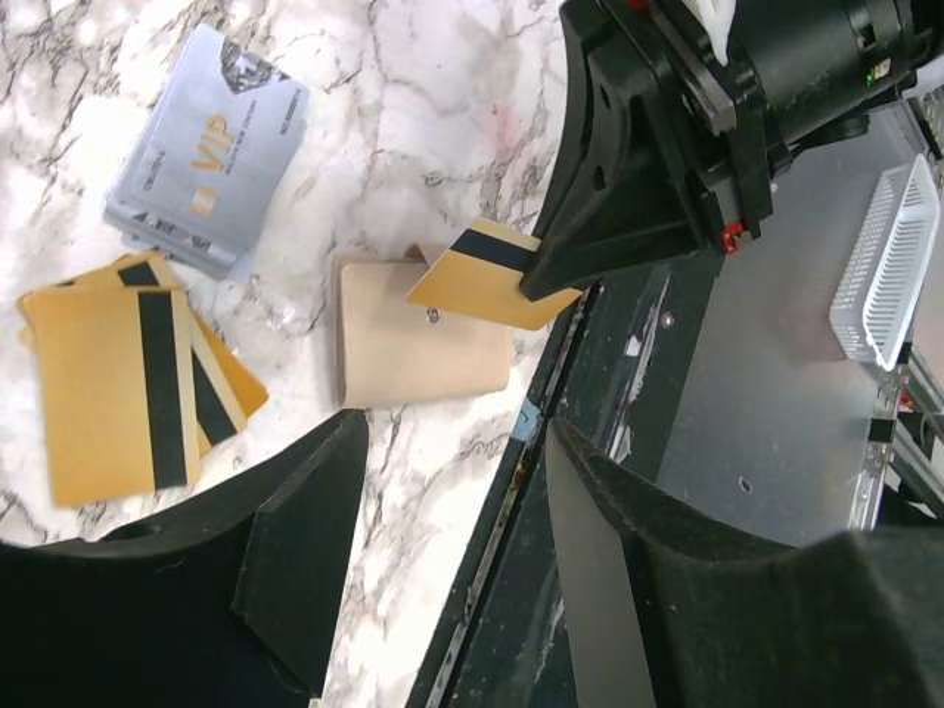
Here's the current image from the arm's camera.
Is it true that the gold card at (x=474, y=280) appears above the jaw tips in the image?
yes
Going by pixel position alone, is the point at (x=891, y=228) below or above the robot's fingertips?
above
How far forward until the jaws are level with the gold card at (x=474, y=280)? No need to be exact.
11 cm
